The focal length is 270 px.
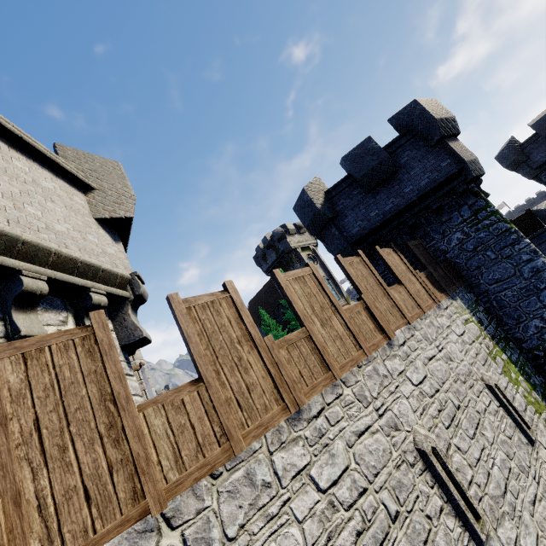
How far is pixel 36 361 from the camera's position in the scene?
279 centimetres

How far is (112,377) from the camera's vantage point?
9.81 ft

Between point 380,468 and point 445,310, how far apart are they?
17.8ft

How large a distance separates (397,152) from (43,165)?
11.2 meters

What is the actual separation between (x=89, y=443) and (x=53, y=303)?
242cm

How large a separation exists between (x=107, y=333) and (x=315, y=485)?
3.18 m

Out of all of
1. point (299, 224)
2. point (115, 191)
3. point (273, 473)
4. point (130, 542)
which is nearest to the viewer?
point (130, 542)

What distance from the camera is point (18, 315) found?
334 cm

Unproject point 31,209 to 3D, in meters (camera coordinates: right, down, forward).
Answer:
(-3.56, -0.94, 4.04)

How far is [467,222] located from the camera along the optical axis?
9984 mm

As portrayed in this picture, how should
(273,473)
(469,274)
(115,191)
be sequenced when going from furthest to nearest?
(469,274)
(115,191)
(273,473)

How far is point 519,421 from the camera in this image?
6.40 metres

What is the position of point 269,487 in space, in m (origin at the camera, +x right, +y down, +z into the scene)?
(-0.04, 2.51, 3.20)

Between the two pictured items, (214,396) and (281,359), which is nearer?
(214,396)

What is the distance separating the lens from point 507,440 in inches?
232

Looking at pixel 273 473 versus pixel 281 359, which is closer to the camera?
pixel 273 473

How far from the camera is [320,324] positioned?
16.6 feet

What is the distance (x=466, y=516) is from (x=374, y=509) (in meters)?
1.81

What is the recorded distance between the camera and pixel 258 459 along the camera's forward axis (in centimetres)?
331

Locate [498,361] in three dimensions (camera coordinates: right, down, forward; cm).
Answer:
(639, 250, 773)

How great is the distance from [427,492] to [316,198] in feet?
32.2

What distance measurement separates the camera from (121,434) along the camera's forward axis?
9.17ft

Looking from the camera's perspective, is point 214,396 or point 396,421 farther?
point 396,421
